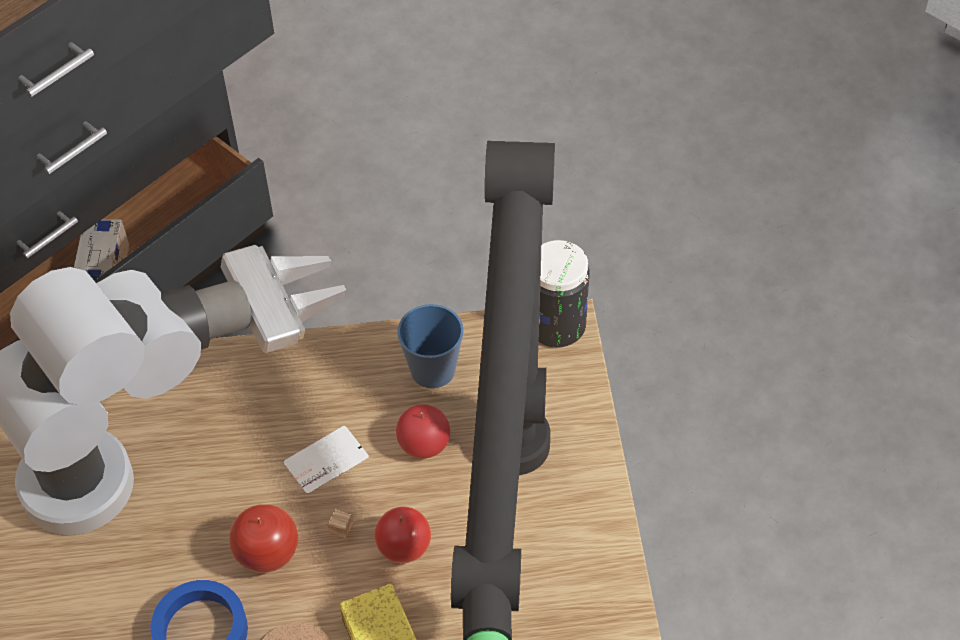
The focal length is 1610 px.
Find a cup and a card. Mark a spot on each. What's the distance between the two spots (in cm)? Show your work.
Cup: pixel (431, 340), depth ≈ 195.3 cm
Card: pixel (326, 459), depth ≈ 188.1 cm
Offset in the image plane ≈ 18.4 cm
Depth offset = 195.3 − 188.1 = 7.2 cm
Straight-line distance = √(offset in the image plane² + depth offset²) = √(18.4² + 7.2²) = 19.8 cm
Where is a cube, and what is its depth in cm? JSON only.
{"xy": [340, 523], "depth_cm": 180.7}
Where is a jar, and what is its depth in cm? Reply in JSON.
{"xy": [563, 293], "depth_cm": 188.2}
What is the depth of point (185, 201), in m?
2.91
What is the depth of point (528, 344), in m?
1.62
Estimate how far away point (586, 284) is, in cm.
189.6
